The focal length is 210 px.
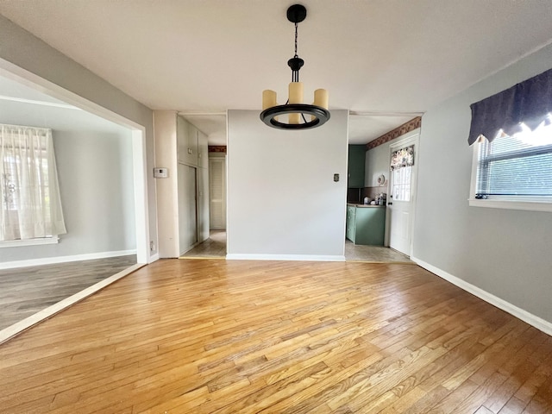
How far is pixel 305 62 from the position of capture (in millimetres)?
2164

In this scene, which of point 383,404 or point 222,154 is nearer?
point 383,404

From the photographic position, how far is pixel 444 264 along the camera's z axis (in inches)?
116

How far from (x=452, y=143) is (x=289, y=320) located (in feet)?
10.3

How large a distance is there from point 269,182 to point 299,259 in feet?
4.71

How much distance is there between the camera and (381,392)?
48.3 inches

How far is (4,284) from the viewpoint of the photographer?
259 centimetres

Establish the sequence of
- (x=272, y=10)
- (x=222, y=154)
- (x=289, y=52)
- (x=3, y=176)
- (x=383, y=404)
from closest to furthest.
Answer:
(x=383, y=404) < (x=272, y=10) < (x=289, y=52) < (x=3, y=176) < (x=222, y=154)

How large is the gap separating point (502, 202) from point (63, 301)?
470cm

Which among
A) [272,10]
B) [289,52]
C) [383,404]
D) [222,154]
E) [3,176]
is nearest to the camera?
[383,404]

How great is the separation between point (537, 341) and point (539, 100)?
207 cm

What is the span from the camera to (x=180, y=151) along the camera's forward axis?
3.76 metres

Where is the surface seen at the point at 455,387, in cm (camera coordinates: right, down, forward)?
(109, 110, 127)

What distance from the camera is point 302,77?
244cm

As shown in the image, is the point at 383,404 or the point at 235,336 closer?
the point at 383,404

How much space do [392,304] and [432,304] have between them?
17.8 inches

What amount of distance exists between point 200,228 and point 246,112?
278 cm

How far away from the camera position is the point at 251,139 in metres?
3.52

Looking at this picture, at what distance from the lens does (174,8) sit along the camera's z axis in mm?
1554

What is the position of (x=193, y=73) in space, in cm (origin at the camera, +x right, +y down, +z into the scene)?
(-96, -155, 243)

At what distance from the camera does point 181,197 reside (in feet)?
12.6

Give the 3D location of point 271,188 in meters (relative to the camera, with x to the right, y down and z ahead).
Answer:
(-0.08, -0.32, 3.58)
